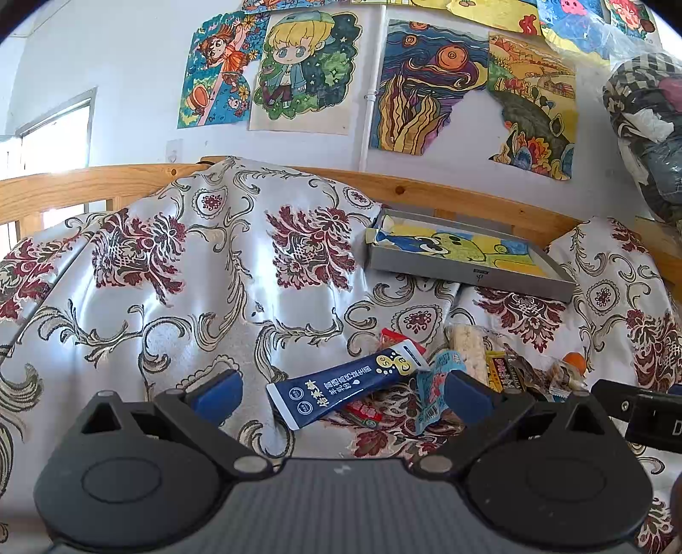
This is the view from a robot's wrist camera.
**Question:** Depth reading at pixel (423, 263)?
**Answer:** 17.8 in

**Question:** Depth estimate for pixel (274, 49), please.
**Answer:** 24.7 in

**Question:** Find the difference in distance from the camera, pixel (232, 238) versus pixel (223, 448).
**Answer:** 12.6 in

